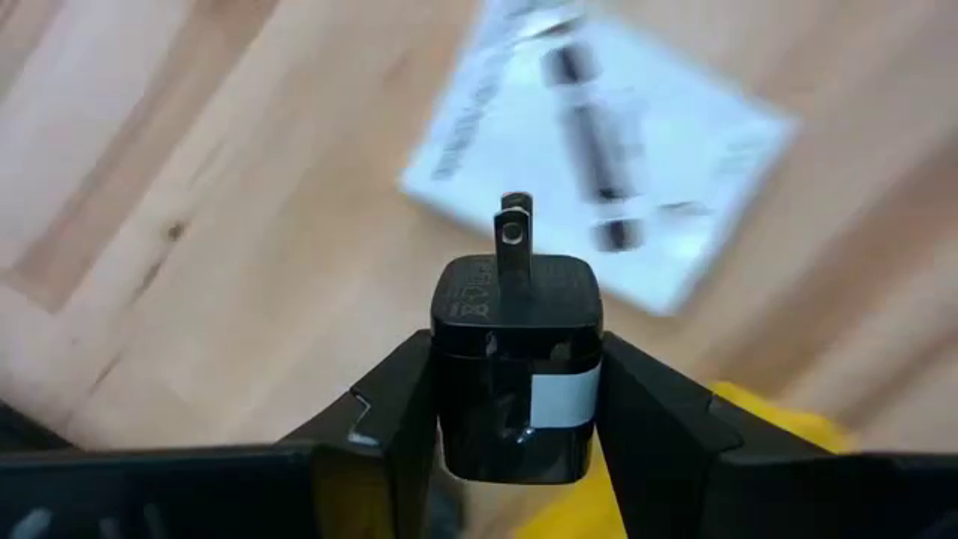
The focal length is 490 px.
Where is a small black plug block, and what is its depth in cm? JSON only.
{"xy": [517, 360], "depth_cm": 8.7}
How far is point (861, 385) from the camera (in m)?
0.222
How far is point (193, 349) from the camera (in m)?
0.211
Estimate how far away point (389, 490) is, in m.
0.061
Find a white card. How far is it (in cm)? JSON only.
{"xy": [599, 135], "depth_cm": 17.3}
